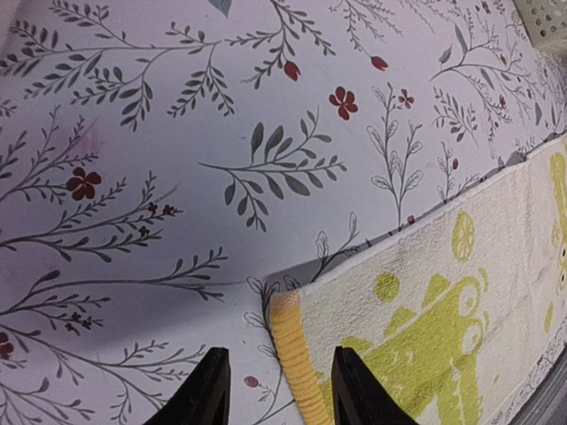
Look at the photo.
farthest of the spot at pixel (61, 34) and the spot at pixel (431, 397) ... spot at pixel (431, 397)
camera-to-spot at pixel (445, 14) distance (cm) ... 18
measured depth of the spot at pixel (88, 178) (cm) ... 11
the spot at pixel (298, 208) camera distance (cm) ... 14
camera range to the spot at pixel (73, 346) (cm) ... 10
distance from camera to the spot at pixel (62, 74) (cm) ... 10
